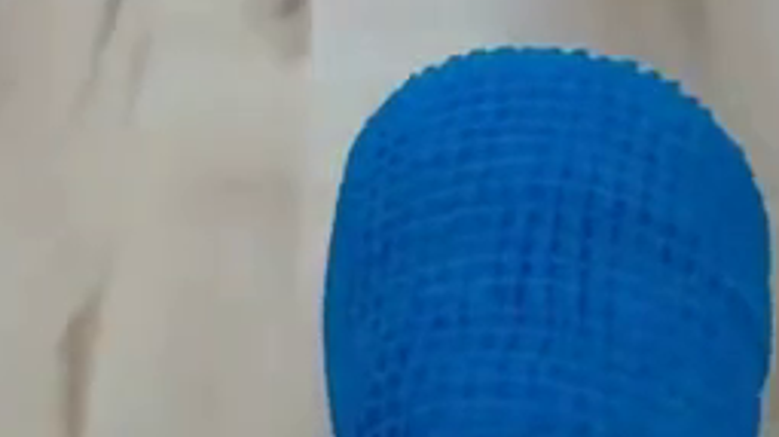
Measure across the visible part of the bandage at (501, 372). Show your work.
Actual size: about 3.8 cm
Edges: (325, 372), (765, 372)
Apparent size = 765 - 325 = 440 px
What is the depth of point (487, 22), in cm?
29.5
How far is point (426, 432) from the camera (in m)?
0.076
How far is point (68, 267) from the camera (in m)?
0.224
